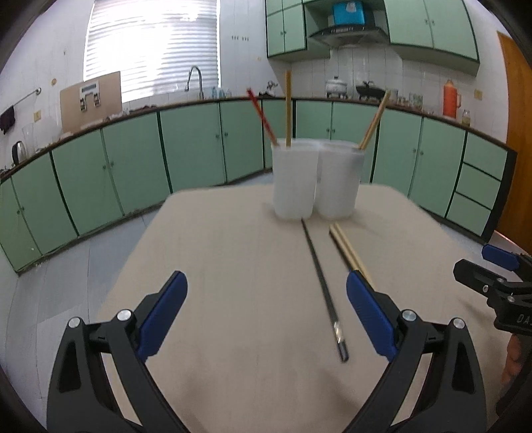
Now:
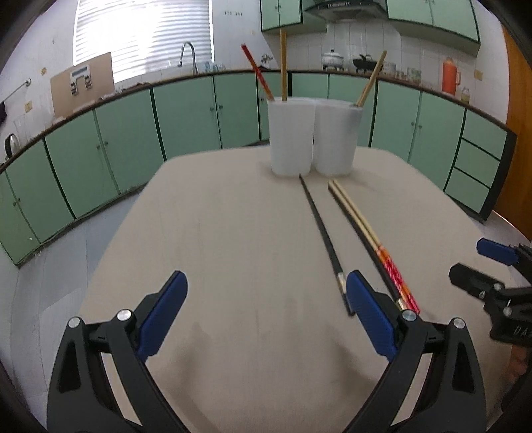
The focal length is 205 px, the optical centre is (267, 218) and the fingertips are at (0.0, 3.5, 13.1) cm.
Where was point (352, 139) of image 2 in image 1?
[354, 182]
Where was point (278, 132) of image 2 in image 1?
[282, 176]
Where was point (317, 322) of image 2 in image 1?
[313, 361]
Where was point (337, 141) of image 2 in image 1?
[339, 185]
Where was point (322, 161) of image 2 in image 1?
[324, 204]
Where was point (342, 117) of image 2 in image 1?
[345, 161]
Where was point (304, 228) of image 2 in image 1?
[304, 276]
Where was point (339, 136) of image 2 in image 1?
[341, 180]
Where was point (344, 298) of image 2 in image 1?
[338, 346]
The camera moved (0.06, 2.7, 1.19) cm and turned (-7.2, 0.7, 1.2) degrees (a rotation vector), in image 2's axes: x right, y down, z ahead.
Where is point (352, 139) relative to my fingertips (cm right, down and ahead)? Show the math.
Match in image 1: (354, 182)
Lens distortion: too large to triangulate
Depth ≈ 28.7 cm
Right of the camera ≈ 13.5 cm
Down from the camera ≈ -12.6 cm
Offset = (right, down, depth) − fingertips = (13.5, -12.6, 28.7) − (0.0, 3.5, 13.1) = (13.5, -16.1, 15.6) cm
Between the fingers? no
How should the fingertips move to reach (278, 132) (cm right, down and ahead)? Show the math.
Match in image 1: (282, 176)
Lens distortion: too large to triangulate
Depth ≈ 28.2 cm
Right of the camera ≈ 1.7 cm
Down from the camera ≈ -12.6 cm
Offset = (right, down, depth) − fingertips = (1.7, -12.6, 28.2) − (0.0, 3.5, 13.1) = (1.7, -16.1, 15.1) cm
Between the fingers? no
